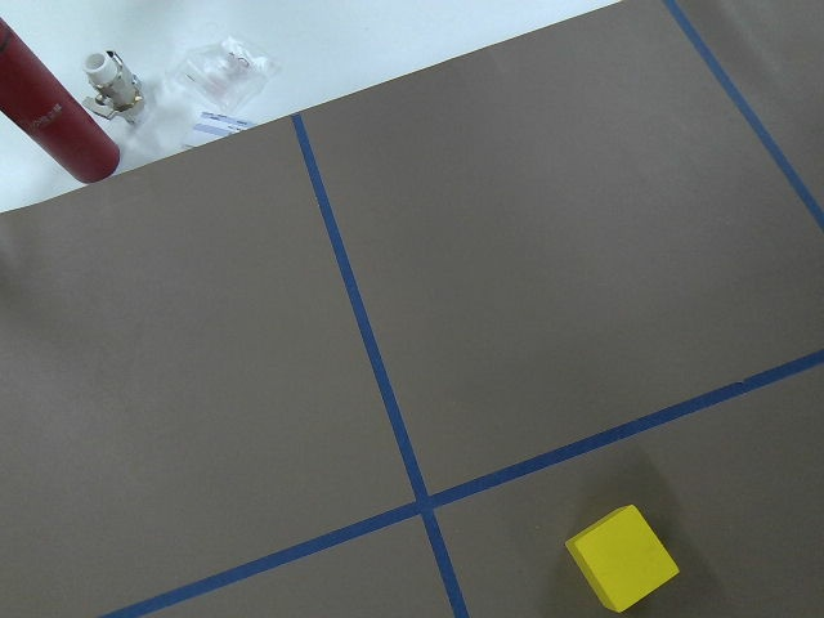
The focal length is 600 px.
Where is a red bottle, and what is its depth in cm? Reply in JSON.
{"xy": [35, 99], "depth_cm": 60.5}
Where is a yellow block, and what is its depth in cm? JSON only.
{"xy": [622, 559], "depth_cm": 39.7}
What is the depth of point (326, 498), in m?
0.476
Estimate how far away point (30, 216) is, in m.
0.599
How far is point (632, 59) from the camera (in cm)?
59.1
